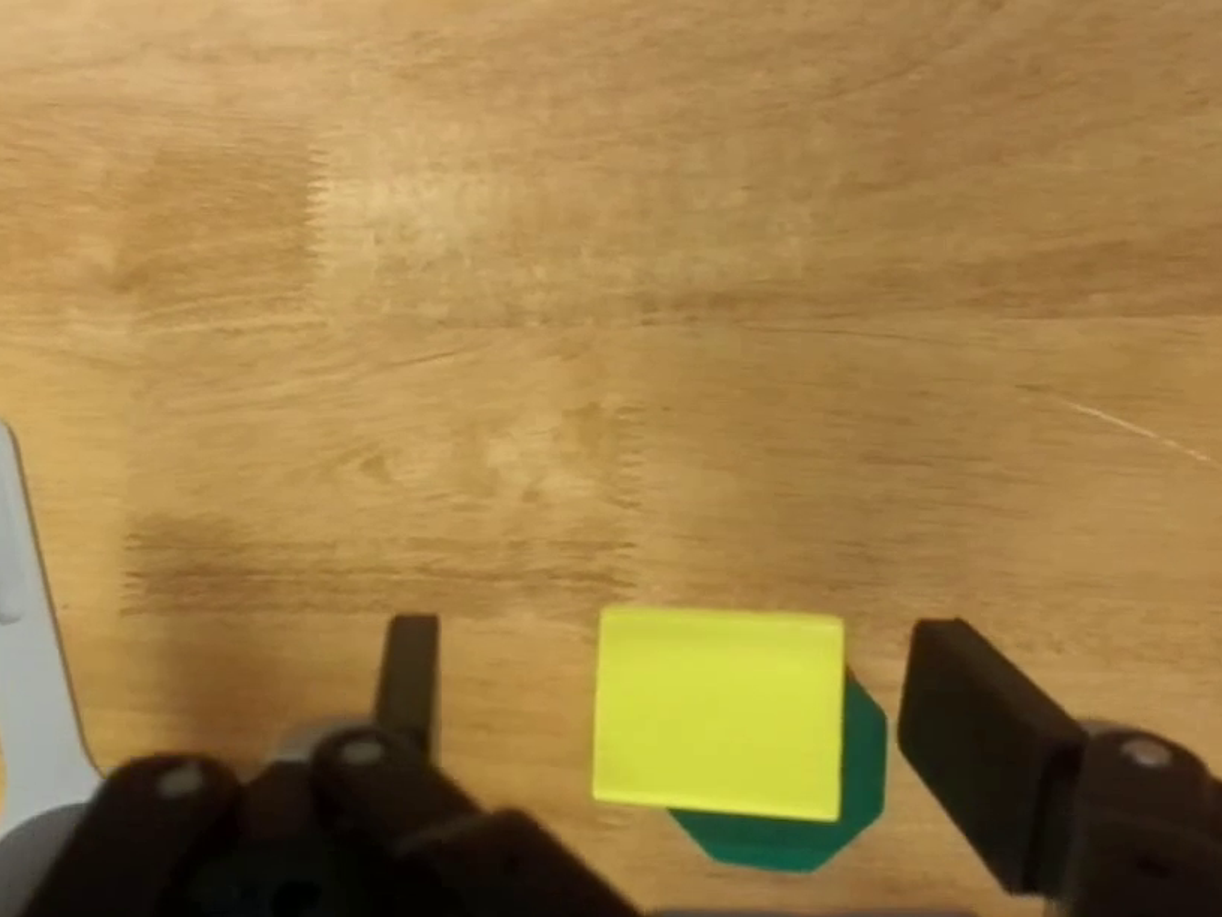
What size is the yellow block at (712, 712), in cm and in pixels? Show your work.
Actual span: about 3.3 cm
Edge pixels: (597, 708), (842, 718)
Span in pixels = sqrt((842 - 597)^2 + (718 - 708)^2) = 245 px
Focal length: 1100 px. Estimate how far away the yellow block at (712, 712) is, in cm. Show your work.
Depth = focal length * actual span / span in pixels = 1100 * 3.3 / 245 = 14.8 cm
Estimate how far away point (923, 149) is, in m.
0.248
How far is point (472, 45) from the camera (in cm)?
27.2
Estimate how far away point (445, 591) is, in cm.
27.4
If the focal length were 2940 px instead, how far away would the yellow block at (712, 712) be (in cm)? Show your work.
Depth = focal length * actual span / span in pixels = 2940 * 3.3 / 245 = 39.6 cm
